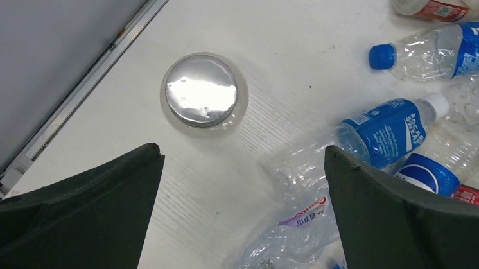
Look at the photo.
On the screen, which way vertically is the bottle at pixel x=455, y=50 from the blue label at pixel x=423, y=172? Up or down?
(A) down
(B) up

B

Looking at the picture, is the bottle to the right or to the left of the fingertips?
(A) right
(B) left

A

Is the blue label placed to the left of the hand?
(A) No
(B) Yes

A

